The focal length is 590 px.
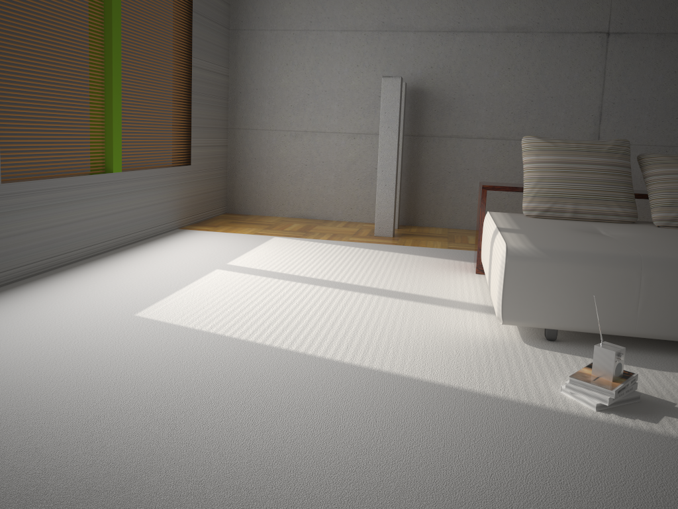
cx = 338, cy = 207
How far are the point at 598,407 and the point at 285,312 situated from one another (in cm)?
178

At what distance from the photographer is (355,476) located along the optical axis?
1836mm

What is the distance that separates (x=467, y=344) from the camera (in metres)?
3.06

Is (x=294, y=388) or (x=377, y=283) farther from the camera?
(x=377, y=283)

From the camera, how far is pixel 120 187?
5.09m

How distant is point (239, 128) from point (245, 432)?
5.72 meters

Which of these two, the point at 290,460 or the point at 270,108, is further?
the point at 270,108

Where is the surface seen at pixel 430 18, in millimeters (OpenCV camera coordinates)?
(1065, -2205, 6845)

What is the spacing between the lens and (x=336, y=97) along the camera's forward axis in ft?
23.5

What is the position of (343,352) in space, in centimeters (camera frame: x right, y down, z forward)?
(2, 71, 288)

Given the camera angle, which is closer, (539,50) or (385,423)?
(385,423)

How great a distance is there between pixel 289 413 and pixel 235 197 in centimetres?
551

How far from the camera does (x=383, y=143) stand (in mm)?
6161

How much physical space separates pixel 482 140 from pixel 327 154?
6.14 ft

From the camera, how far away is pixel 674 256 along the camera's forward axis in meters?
2.98

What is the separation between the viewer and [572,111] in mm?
6671

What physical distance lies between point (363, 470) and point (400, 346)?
1.15 metres

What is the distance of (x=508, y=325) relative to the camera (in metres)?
3.41

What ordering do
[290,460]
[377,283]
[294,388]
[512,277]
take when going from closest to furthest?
[290,460] < [294,388] < [512,277] < [377,283]

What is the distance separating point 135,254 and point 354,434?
333 centimetres

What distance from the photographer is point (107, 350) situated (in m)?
2.78

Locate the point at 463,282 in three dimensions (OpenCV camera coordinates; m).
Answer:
(0.94, 0.56, 4.42)

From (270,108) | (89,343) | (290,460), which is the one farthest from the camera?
(270,108)
